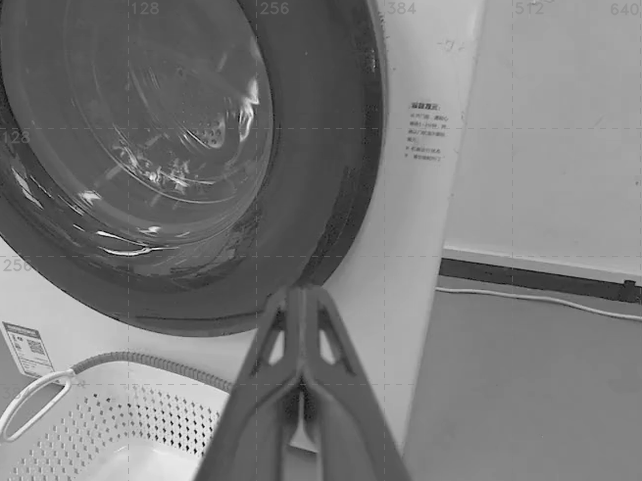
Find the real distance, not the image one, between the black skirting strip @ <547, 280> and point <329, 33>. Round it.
about 84 cm

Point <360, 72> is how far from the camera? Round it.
about 35 cm

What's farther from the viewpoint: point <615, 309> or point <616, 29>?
point <615, 309>

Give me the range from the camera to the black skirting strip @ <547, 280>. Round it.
about 101 cm

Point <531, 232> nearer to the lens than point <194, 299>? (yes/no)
no

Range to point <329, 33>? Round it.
about 35 cm

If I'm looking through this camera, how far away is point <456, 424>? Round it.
about 73 cm

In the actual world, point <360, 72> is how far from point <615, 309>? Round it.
about 87 cm

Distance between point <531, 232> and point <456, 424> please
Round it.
about 44 cm

